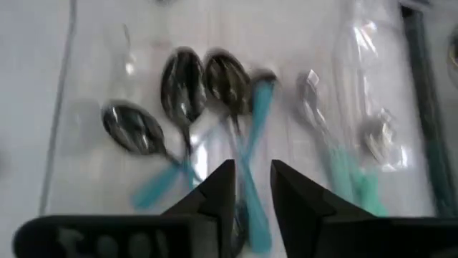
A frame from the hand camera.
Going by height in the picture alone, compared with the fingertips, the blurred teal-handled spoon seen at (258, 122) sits higher.
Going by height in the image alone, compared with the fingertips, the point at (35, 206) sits lower.
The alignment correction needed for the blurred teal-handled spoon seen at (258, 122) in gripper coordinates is 1.7 centimeters right and 2.2 centimeters down.
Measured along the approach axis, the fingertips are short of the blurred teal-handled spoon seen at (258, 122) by 13.3 centimeters.
